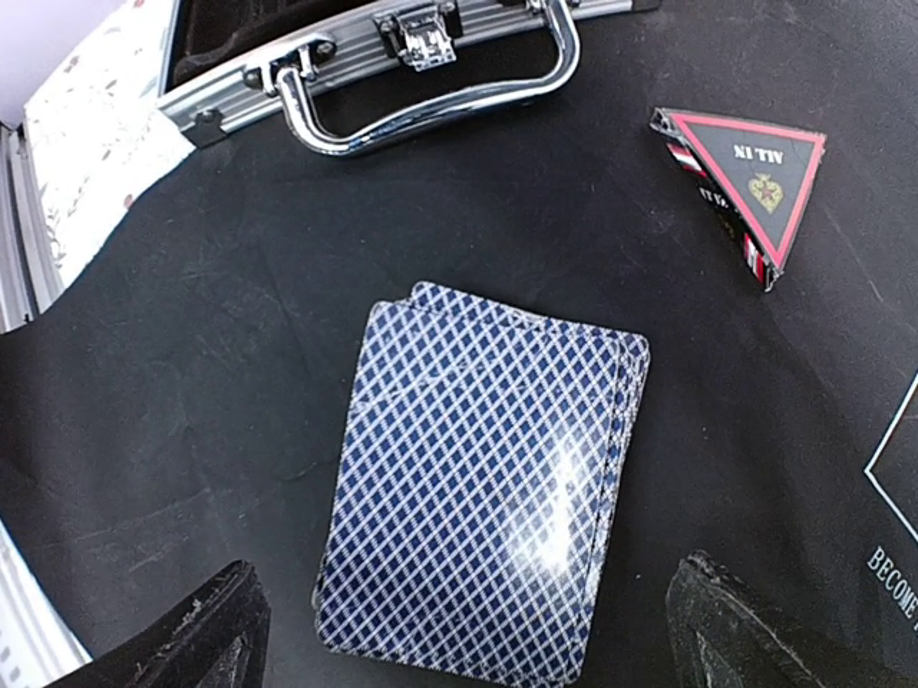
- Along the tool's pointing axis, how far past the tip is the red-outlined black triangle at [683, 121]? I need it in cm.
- 9.2 cm.
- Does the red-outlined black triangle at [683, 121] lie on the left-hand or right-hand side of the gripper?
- Right.
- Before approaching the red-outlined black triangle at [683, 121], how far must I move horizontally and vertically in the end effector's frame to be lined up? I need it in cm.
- Right: 7.1 cm, then up: 9.4 cm.
